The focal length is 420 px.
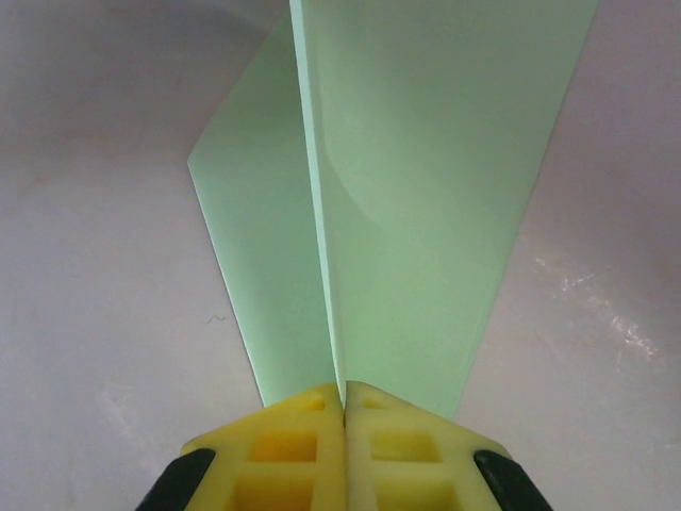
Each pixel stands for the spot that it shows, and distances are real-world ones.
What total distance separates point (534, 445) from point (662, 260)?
5.9cm

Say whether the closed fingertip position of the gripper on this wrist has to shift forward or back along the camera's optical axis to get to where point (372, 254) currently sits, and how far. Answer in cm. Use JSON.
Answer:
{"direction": "forward", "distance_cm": 2.0}

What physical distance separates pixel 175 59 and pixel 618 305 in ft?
0.513

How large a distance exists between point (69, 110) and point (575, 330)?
0.170 m

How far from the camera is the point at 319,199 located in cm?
12.1

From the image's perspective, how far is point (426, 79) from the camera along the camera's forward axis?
0.130m

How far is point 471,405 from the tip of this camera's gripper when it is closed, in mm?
32

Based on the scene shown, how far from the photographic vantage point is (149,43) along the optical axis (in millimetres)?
147

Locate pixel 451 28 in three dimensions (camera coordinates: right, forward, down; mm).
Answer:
(37, 135, -74)

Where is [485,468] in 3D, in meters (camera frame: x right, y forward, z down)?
(0.021, 0.059, 0.030)

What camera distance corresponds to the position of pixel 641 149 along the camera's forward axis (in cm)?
11.9

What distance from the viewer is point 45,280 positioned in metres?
0.121

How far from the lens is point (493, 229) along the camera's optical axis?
114 millimetres

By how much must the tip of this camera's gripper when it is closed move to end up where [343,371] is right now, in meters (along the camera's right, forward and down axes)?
(0.000, 0.010, -0.005)

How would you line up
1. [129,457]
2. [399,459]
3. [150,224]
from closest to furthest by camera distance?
[399,459], [129,457], [150,224]

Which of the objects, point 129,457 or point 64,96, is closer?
point 129,457

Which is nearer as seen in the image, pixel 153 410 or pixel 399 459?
pixel 399 459

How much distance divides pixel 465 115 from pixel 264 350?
90 mm

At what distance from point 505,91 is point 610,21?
0.147 feet

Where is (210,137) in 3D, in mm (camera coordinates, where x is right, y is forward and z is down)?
(-41, 132, -37)

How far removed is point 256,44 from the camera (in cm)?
14.3

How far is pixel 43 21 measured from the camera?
15.5cm

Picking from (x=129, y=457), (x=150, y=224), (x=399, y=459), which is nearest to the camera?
(x=399, y=459)

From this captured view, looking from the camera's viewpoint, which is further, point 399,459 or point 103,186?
point 103,186

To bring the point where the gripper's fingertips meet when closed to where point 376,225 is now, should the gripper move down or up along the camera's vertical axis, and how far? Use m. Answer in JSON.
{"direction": "up", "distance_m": 0.042}

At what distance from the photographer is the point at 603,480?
94 mm

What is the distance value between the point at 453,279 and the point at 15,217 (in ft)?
0.439
